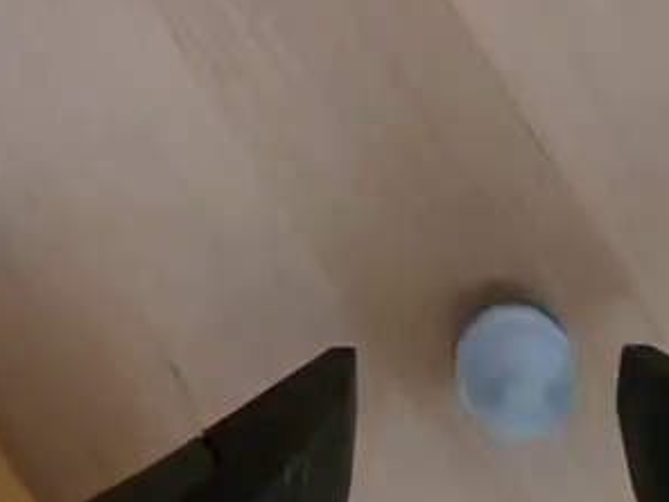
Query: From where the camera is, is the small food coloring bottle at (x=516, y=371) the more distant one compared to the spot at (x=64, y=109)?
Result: No.
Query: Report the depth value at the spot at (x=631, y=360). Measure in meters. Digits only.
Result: 0.096
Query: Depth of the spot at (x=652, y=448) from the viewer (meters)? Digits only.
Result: 0.088
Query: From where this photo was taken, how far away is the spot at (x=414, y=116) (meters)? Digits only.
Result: 0.136
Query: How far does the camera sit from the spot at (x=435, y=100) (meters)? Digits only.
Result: 0.135
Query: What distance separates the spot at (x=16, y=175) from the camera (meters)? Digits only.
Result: 0.150
